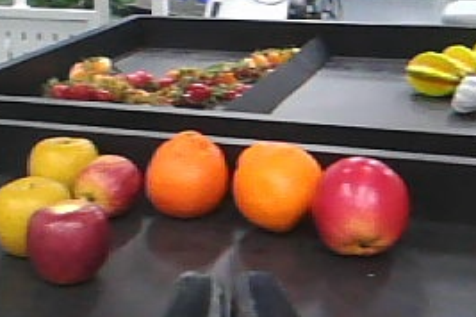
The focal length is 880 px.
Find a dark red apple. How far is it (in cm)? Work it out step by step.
Location: (70, 232)
Endpoints: (68, 200), (68, 284)
Apparent size = 284 - 200 = 84 px
True size ≈ 7.8 cm
Depth = focal length * true size / apparent size = 880 * 7.8 / 84 = 81.7 cm
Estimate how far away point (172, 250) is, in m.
0.905
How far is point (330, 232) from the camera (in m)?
0.863
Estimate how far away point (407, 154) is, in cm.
97.2
